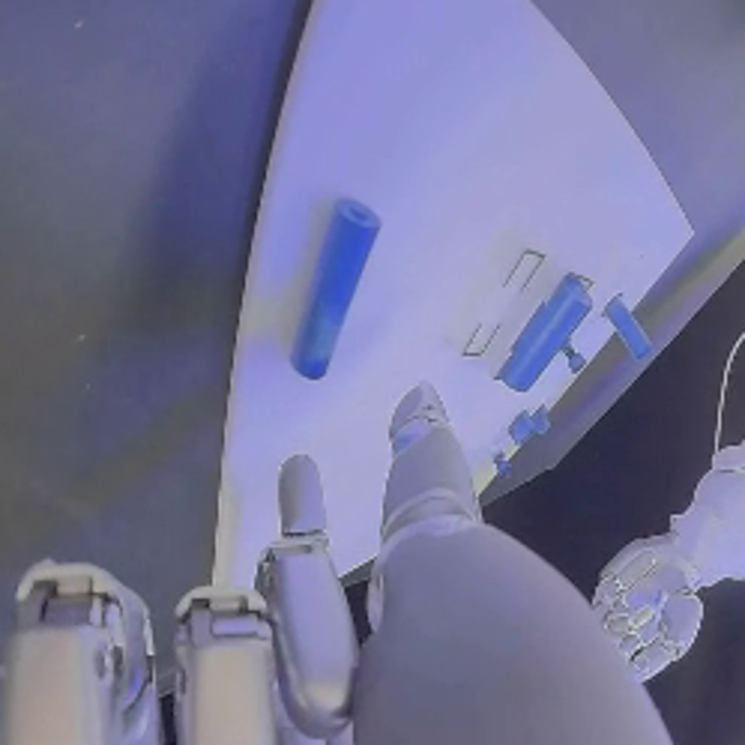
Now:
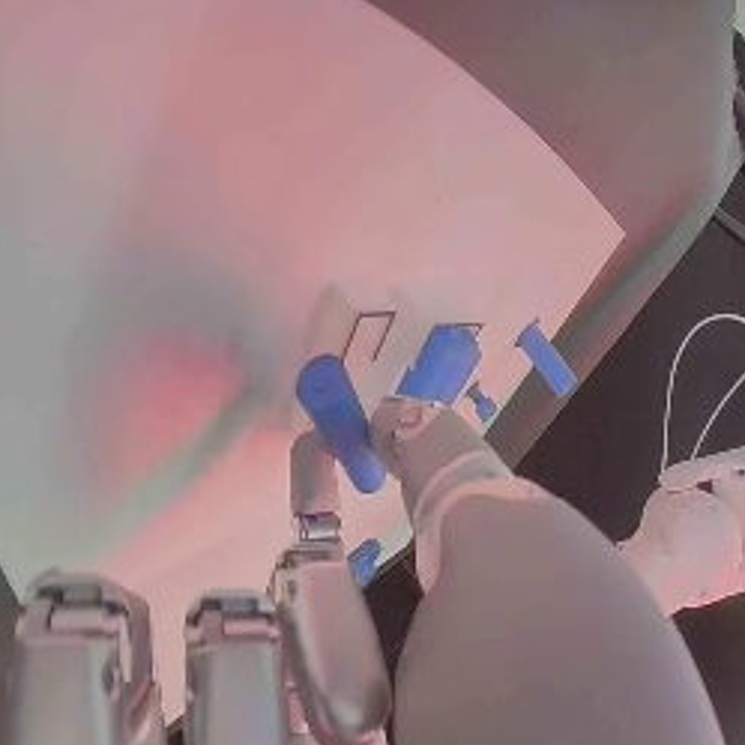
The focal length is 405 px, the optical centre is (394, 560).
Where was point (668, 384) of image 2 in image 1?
[723, 378]
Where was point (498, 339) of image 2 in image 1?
[597, 301]
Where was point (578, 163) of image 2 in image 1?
[667, 168]
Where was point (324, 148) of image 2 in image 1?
[529, 131]
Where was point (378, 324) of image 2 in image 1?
[532, 262]
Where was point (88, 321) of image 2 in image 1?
[381, 194]
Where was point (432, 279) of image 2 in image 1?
[562, 240]
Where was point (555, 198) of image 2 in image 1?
[648, 193]
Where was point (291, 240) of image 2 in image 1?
[497, 186]
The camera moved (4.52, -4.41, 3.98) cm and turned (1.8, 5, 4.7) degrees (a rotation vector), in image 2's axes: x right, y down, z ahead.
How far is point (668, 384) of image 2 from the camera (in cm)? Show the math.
Same point in image 1: (723, 378)
Lens distortion: too large to triangulate
Depth by eye ~ 58.7 cm
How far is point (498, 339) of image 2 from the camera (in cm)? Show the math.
Same point in image 1: (597, 301)
Lens distortion: too large to triangulate
Depth by eye ~ 22.7 cm
